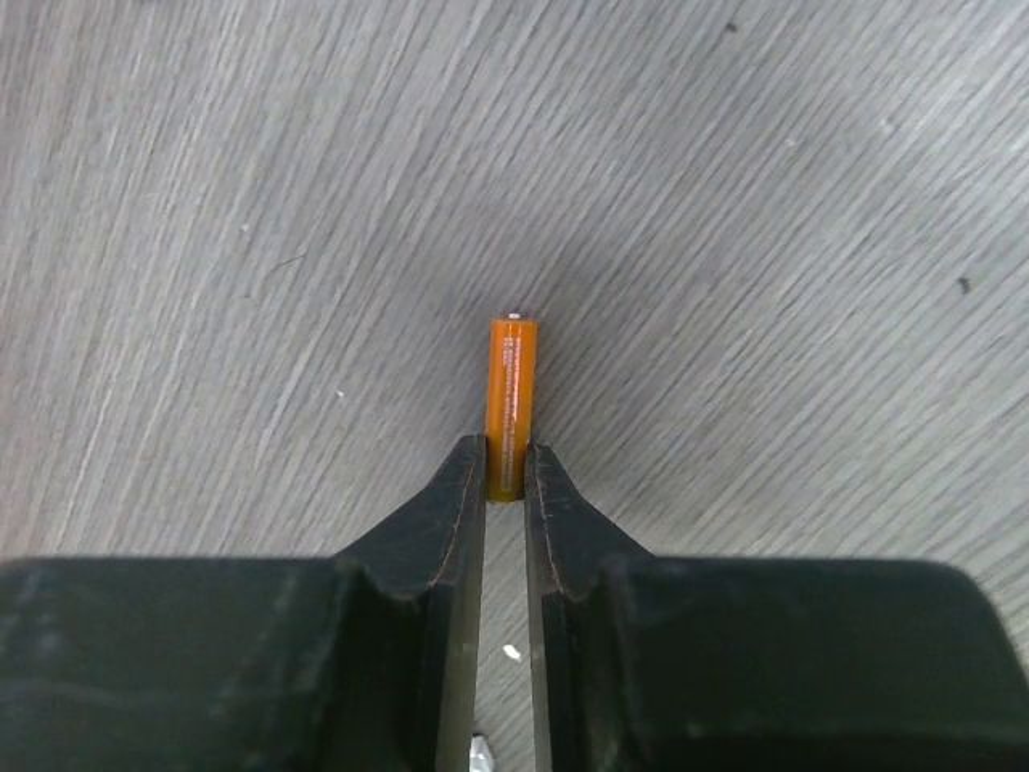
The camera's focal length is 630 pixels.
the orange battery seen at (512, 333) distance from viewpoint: 14.0 centimetres.
